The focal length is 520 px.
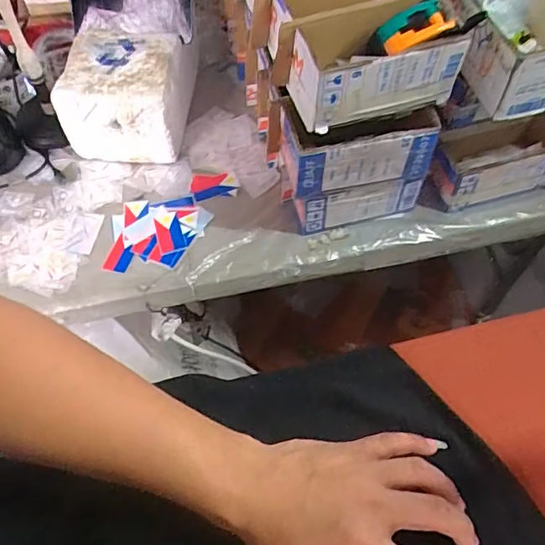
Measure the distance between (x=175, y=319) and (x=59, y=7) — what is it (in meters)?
0.622

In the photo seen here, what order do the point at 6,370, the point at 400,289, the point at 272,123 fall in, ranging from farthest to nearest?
the point at 400,289 > the point at 272,123 > the point at 6,370

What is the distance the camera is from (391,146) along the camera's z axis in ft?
1.790

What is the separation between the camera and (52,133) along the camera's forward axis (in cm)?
75.7

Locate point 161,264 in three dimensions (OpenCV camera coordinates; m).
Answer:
(-0.136, -0.010, 0.638)

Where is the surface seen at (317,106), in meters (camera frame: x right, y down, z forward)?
(0.043, -0.159, 0.502)

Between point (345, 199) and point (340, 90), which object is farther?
point (345, 199)

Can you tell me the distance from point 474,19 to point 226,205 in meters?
0.357

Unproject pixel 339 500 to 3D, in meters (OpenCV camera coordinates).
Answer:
(0.043, 0.146, 0.333)

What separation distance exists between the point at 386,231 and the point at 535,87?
9.01 inches

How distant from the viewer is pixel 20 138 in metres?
0.740

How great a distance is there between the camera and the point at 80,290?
619 millimetres

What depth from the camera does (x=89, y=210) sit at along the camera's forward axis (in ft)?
2.265

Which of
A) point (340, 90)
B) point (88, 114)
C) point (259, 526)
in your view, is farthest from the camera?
point (88, 114)

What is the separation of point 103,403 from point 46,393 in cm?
3.3

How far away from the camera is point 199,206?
0.693 metres

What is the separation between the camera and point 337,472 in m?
0.350

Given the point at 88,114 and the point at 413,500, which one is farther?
the point at 88,114

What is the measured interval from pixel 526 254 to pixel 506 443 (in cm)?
63.4

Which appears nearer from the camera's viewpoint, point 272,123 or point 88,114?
point 272,123

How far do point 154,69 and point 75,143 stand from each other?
0.152 metres

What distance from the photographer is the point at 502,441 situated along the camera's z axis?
400 mm

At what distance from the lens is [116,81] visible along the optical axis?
2.173 feet
